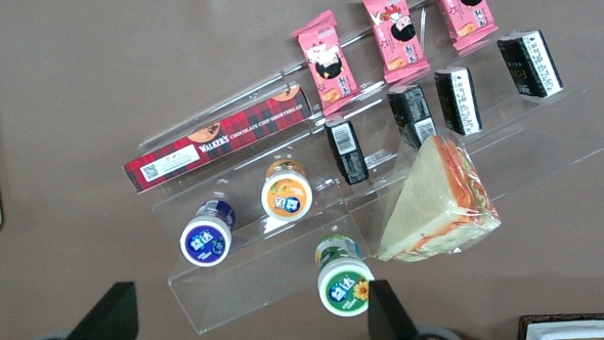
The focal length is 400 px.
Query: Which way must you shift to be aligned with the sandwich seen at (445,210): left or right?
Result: right
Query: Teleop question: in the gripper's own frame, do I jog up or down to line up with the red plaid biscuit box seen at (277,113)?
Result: up
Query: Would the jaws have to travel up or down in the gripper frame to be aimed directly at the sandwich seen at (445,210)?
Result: down
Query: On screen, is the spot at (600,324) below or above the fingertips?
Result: below
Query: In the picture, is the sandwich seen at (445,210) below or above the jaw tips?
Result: above
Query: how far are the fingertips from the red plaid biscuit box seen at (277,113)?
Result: 327 mm
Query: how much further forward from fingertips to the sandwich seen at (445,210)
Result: 188 mm
